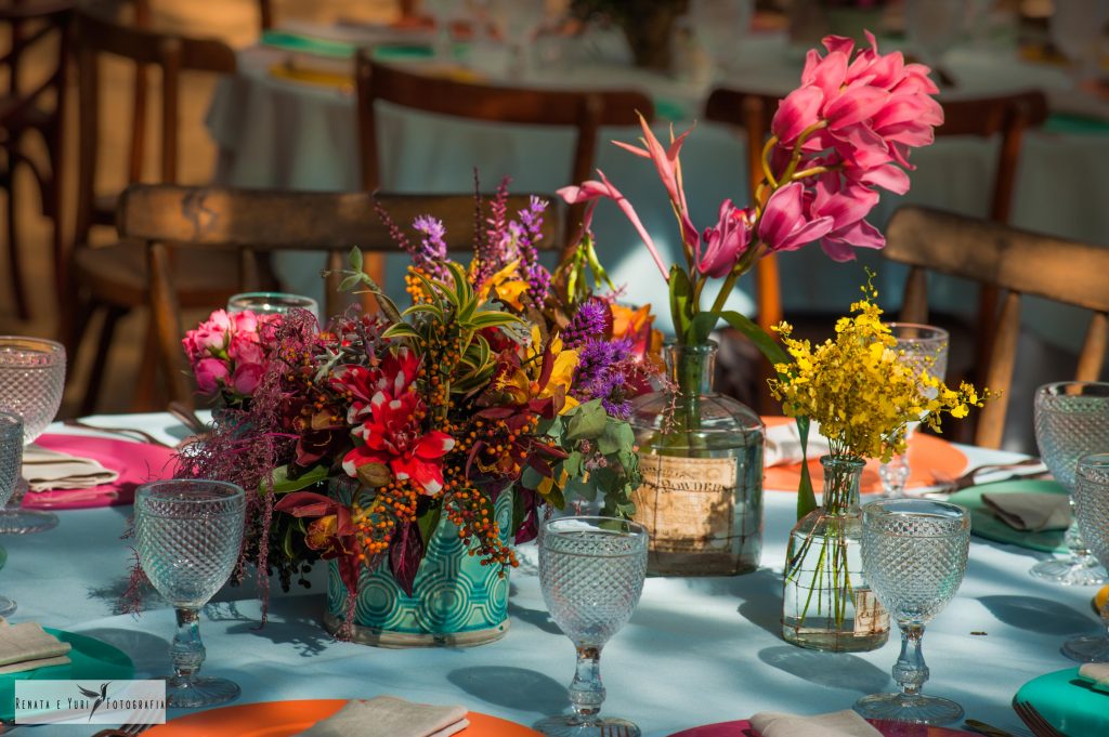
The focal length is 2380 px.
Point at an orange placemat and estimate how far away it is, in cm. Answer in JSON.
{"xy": [299, 722], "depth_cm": 165.4}
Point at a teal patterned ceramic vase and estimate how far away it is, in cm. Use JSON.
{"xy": [432, 599], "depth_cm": 179.1}
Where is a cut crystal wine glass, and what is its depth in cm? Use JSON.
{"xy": [188, 569], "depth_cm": 167.3}
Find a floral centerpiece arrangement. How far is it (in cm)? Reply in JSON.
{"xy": [782, 216], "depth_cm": 184.6}
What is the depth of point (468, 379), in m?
1.76
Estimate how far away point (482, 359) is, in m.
1.76
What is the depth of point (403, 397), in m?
1.73
